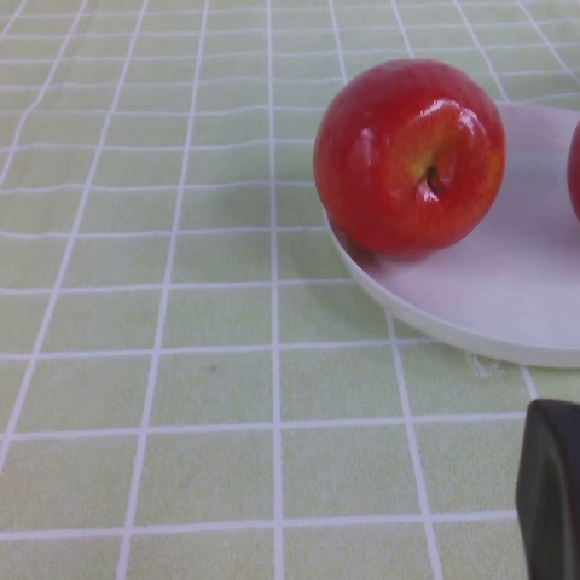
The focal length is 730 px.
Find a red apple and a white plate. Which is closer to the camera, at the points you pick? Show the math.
Red apple: pixel (410, 151), depth ≈ 28.1 cm
White plate: pixel (528, 293), depth ≈ 31.3 cm
Depths: 28.1 < 31.3
Answer: red apple
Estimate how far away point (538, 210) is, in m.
0.357
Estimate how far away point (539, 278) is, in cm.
32.0
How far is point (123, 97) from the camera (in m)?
0.452
